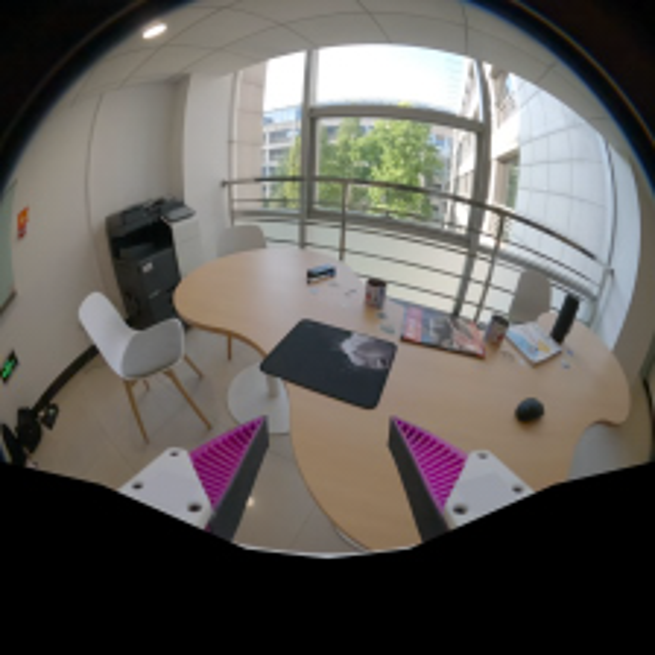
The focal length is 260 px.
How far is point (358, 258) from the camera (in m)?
2.22
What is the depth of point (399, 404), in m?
0.53
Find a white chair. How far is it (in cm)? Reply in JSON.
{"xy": [135, 343], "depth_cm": 109.8}
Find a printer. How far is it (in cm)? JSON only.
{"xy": [141, 252], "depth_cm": 148.5}
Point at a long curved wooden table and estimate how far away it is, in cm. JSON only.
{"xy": [451, 399], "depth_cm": 53.9}
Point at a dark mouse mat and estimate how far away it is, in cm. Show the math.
Pixel: (317, 364)
Opposite edges: (278, 342), (386, 378)
Apparent size = √((386 - 278)² + (378 - 342)²) = 114 px
Physical size ≈ 30.1 cm
Depth = focal length × physical size / apparent size = 260 × 30.1 / 114 = 68.6 cm
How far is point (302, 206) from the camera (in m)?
2.17
